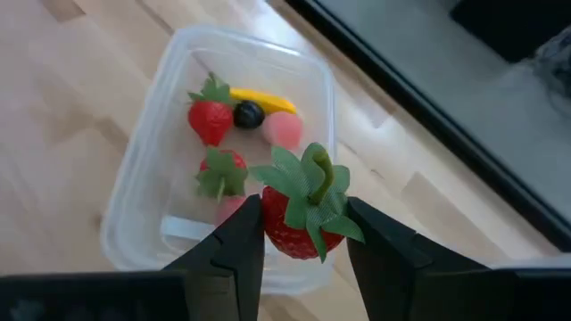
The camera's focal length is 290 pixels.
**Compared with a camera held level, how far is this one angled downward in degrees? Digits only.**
60

